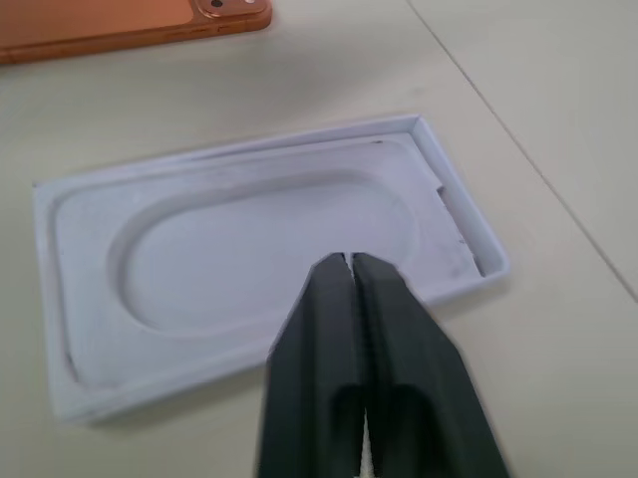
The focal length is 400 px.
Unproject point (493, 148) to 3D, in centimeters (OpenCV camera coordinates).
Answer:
(10.1, -5.1, 22.0)

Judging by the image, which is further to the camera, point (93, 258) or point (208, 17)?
point (208, 17)

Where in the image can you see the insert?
(239,234)

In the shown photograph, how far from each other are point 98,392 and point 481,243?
6.29 inches

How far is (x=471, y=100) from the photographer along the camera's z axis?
0.241 metres

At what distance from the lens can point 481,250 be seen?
178 mm

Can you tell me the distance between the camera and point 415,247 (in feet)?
0.550

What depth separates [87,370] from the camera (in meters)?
0.116

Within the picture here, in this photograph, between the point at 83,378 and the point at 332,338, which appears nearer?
the point at 332,338

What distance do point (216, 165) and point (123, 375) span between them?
0.089 meters

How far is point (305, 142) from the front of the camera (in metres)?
0.184

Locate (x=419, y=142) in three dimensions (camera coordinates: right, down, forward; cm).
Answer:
(5.5, -5.0, 20.5)

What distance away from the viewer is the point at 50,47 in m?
0.200

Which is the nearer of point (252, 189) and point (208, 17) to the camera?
point (252, 189)

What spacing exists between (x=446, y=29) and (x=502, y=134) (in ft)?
0.329

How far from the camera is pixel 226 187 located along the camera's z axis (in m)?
0.159

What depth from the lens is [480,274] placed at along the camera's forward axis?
17.3cm

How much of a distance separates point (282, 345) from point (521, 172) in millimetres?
197
